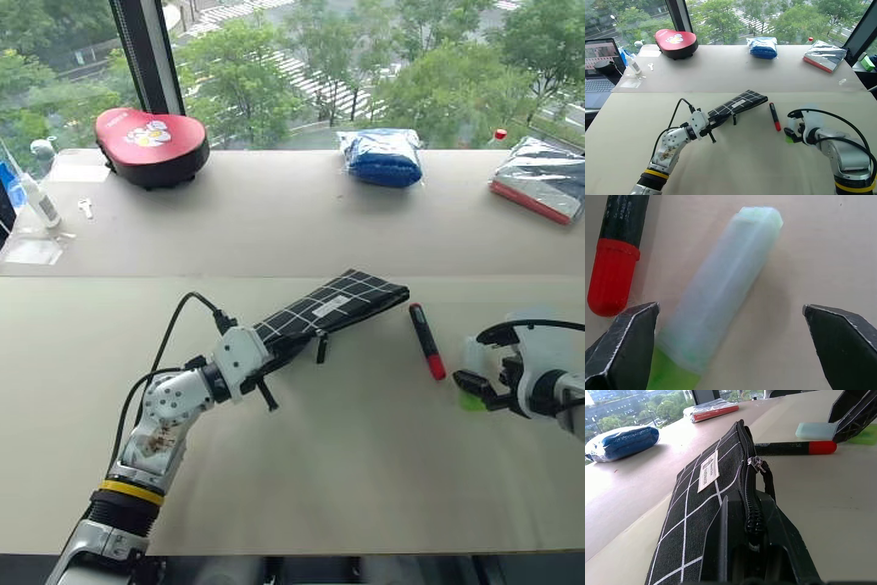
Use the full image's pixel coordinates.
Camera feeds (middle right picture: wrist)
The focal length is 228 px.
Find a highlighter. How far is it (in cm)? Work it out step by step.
Position in the image: (723, 303)
Opposite edges: (680, 301), (728, 329)
Span in pixels = sqrt((728 - 680)**2 + (329 - 301)**2) = 56 px
Physical span ~ 2.6 cm
Distance from the camera = focal length * physical span / span in pixels = 228 * 2.6 / 56 = 10.6 cm
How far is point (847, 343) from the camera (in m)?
0.071
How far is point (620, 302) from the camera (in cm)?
9.9
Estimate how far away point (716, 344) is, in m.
0.105
